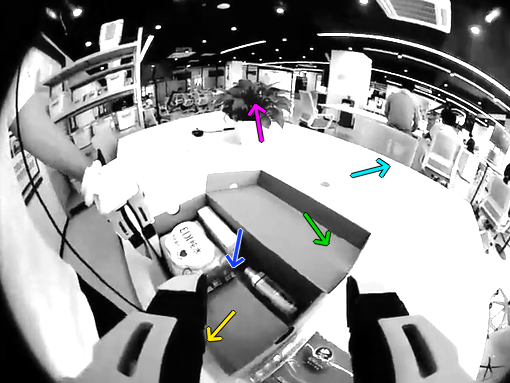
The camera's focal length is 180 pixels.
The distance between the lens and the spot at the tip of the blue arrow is 323 mm.
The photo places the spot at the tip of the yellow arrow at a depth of 206 mm.
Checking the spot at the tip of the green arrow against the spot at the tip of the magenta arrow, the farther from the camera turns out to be the spot at the tip of the magenta arrow.
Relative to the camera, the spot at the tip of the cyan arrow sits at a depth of 740 mm.
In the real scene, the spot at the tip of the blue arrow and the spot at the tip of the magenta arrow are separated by 670 mm, point to point.
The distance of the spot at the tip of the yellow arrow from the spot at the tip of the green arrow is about 254 mm.
